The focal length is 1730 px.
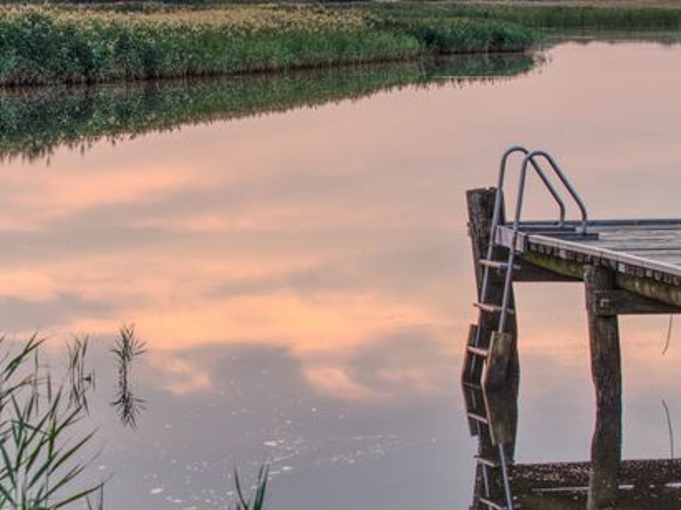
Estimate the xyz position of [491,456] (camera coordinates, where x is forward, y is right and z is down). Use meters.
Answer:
(11.03, 0.95, 1.27)

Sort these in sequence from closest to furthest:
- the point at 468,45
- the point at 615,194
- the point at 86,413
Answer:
the point at 86,413 → the point at 615,194 → the point at 468,45

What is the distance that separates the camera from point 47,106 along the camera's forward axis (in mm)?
36213

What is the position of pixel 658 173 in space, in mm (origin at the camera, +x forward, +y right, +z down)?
(26975, 4876, -1264)

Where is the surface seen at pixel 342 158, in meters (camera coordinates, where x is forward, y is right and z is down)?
(28.29, 0.02, -1.58)

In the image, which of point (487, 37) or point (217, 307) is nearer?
point (217, 307)

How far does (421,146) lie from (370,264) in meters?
12.4

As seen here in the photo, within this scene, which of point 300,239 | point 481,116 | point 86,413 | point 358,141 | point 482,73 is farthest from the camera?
point 482,73

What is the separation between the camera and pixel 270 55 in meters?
49.4

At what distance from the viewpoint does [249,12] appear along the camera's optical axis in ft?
210

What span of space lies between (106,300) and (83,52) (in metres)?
27.5

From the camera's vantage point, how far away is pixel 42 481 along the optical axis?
9.06 metres

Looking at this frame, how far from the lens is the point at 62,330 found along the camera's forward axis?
45.8 ft

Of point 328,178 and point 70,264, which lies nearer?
point 70,264

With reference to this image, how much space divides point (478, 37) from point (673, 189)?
4004 cm

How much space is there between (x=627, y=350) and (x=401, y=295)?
2.74 m

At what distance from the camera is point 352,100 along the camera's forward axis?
40.6m

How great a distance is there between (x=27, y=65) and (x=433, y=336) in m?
28.3

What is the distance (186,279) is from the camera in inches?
666

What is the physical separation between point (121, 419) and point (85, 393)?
546mm

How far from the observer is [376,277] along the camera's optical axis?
1711 cm

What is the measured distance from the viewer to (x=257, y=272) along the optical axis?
17442mm

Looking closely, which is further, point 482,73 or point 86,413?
point 482,73
